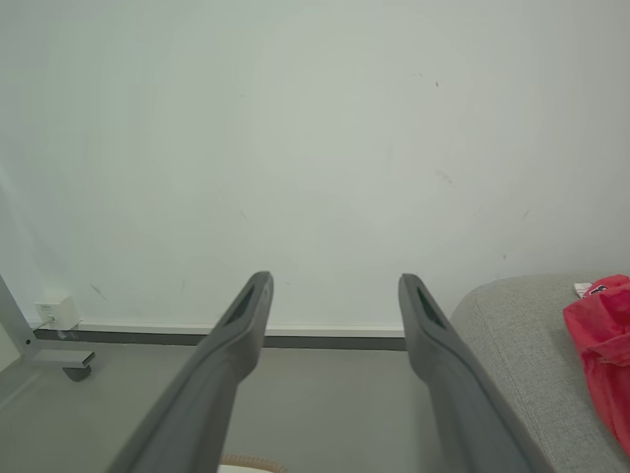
In this picture, how far from the camera is pixel (119, 163)? No need to be exact. Tell me briefly.
About 29 inches from the camera.
How far off is pixel (121, 135) from whoever took this picture? No need to be exact. Tell me briefly.
About 28 inches from the camera.
what is distance of pixel (12, 137) to the camera
No need to be exact. Tell me briefly.
Estimated at 30 inches.
pixel (388, 221) further than 60 inches from cam
no
Please identify which of pixel (48, 430) and pixel (560, 285) is nearest the camera. Answer in a sentence.
Pixel (560, 285) is the nearer one.
the depth at pixel (147, 74)? No need to be exact. Answer in a sentence.
The camera is 26 inches from pixel (147, 74).
If I drew a straight line from pixel (121, 135) to pixel (12, 137), how long would it be? No need to be exact. Answer in a sentence.
My estimate is 12 inches.
